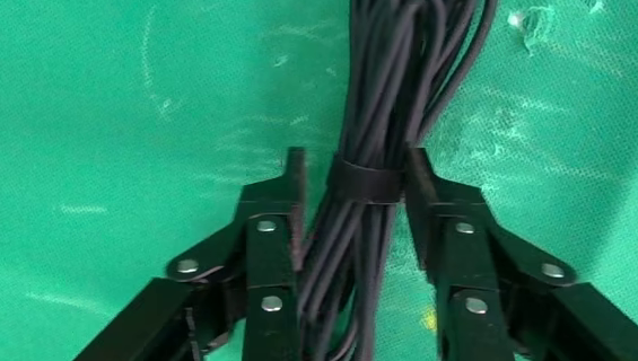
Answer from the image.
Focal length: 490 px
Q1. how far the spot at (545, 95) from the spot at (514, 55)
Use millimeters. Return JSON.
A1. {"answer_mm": 18}

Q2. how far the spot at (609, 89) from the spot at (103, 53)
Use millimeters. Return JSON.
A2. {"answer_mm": 186}

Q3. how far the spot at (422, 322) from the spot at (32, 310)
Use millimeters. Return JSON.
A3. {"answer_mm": 164}

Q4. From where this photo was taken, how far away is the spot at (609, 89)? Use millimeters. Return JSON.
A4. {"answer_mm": 168}

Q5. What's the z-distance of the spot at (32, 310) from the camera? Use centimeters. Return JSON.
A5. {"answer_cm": 21.3}

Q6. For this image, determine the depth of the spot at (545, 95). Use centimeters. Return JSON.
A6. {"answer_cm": 17.0}

